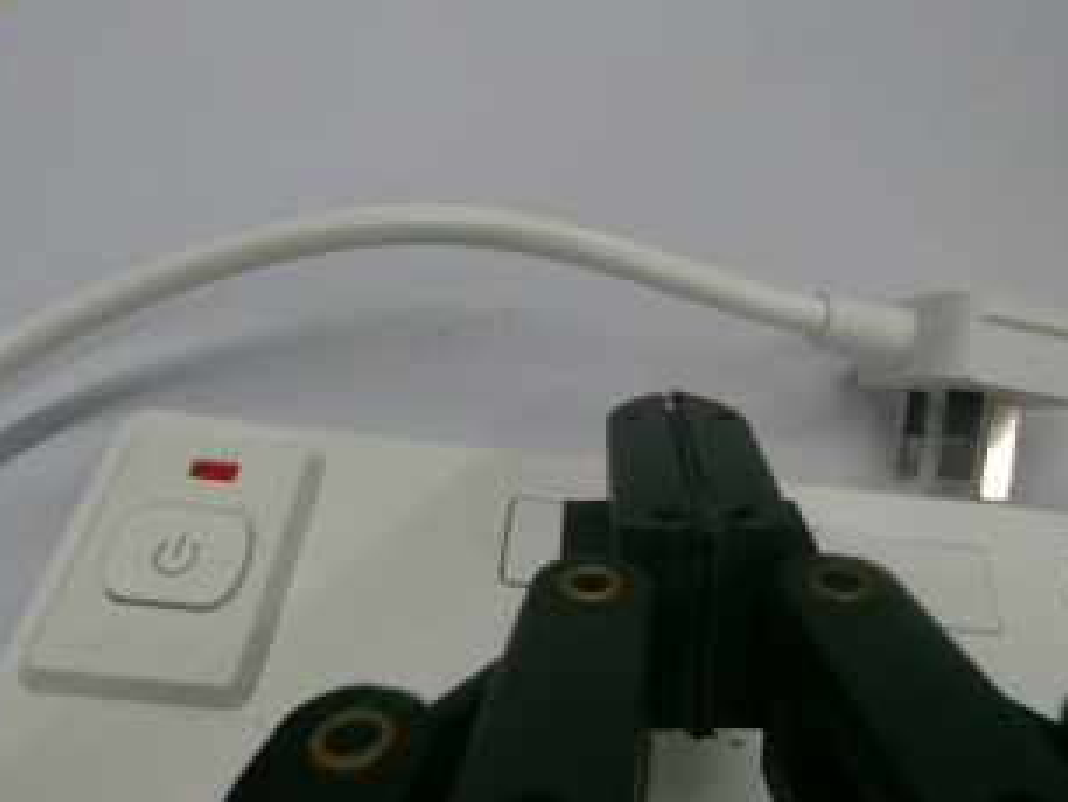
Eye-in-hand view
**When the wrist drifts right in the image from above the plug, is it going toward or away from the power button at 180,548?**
Away from

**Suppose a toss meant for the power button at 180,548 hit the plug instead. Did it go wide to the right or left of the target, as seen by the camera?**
Right

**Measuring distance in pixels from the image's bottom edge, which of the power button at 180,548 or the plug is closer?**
The power button

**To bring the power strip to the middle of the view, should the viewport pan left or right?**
Left

